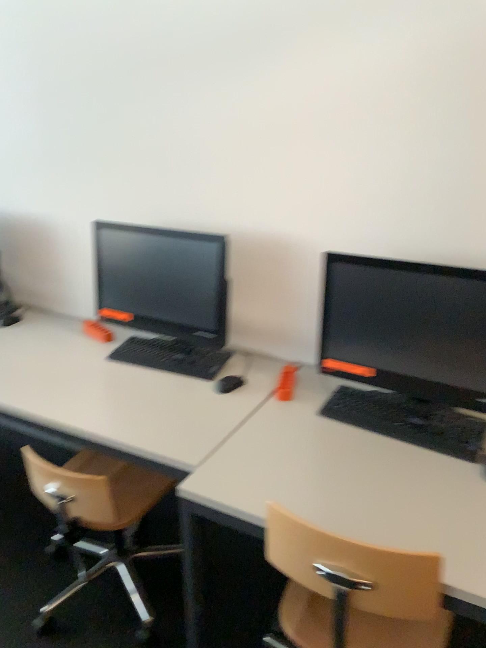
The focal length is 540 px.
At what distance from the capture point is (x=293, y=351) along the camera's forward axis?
6.48 ft

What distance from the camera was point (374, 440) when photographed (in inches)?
57.1

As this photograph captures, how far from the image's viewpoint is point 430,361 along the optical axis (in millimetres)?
1496

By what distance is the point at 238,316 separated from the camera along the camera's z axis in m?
2.04

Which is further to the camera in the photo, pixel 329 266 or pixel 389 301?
pixel 329 266

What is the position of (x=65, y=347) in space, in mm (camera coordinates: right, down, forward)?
(-675, 115, 2066)

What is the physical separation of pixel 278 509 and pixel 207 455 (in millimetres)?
321

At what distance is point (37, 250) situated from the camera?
2.54 m

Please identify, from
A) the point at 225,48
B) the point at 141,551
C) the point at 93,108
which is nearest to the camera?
the point at 225,48

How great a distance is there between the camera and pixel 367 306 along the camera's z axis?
157 cm

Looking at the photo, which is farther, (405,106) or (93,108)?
(93,108)

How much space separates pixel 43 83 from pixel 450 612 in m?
2.29

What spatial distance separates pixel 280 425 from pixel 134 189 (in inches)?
45.4

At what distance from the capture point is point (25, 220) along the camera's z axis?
2518mm

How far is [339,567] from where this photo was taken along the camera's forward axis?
108cm

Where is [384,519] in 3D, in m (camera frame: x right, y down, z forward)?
(0.31, 0.44, 1.17)

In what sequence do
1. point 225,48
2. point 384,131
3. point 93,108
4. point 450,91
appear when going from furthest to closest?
point 93,108
point 225,48
point 384,131
point 450,91

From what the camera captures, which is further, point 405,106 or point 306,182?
point 306,182

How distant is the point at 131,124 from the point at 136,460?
124 cm

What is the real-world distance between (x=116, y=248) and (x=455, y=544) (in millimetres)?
1477

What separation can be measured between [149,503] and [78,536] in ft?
1.77

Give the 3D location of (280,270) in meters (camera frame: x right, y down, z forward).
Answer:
(0.14, -0.16, 1.93)

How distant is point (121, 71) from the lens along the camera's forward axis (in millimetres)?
2006
